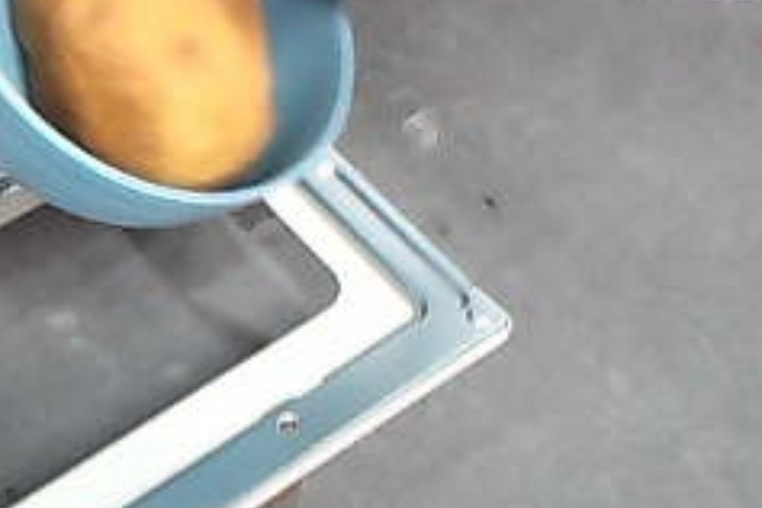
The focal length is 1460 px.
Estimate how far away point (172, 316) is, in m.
0.52
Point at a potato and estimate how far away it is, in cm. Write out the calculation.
Pixel: (143, 24)
Edges: (30, 56), (262, 22)
Size in the image = √((262 - 30)² + (56 - 22)²) = 234 px
Real size ≈ 7.0 cm
Distance = focal length × real size / size in the image = 1460 × 7.0 / 234 = 43.7 cm
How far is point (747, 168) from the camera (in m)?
0.57
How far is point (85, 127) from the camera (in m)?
0.42
